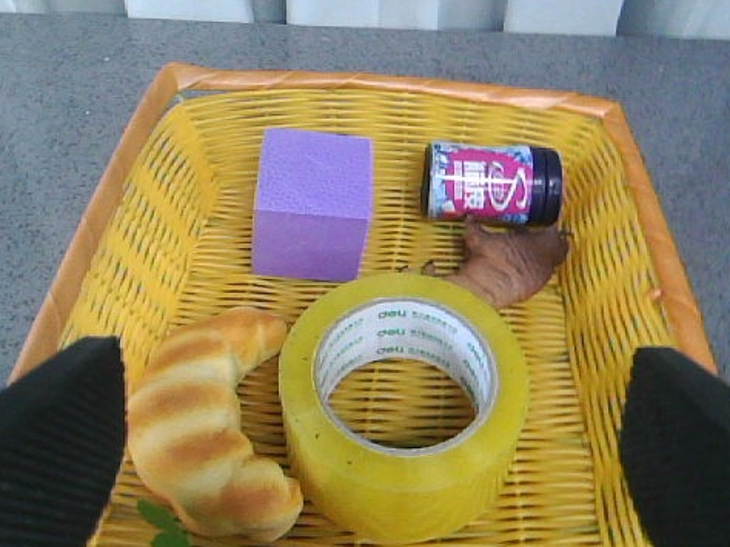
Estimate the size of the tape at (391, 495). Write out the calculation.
True size ≈ 11.9 cm
Edge pixels: (389, 275), (425, 539)
Size in pixels = √((425 − 389)² + (539 − 275)²) = 266 px
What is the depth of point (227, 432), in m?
0.33
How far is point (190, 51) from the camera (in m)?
0.59
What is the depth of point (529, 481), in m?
0.35
